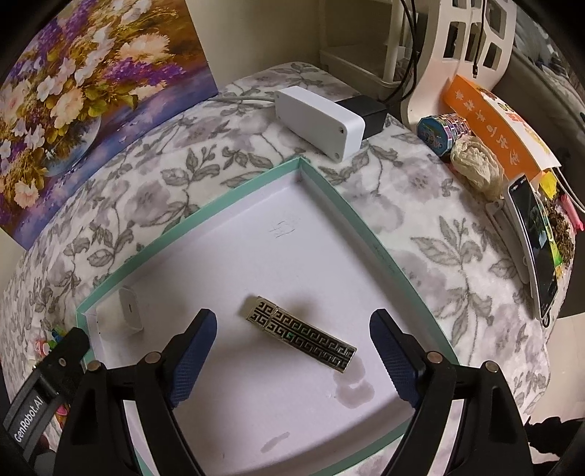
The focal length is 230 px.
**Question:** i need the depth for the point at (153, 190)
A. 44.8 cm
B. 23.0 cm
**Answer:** B

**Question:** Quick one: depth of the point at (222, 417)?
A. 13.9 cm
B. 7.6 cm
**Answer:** A

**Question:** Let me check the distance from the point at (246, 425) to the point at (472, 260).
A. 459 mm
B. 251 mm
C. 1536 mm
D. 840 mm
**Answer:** B

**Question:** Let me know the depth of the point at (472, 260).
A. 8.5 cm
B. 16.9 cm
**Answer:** B

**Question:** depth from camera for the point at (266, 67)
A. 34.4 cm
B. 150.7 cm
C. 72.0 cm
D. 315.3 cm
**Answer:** A

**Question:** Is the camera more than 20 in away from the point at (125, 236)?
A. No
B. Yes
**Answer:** A

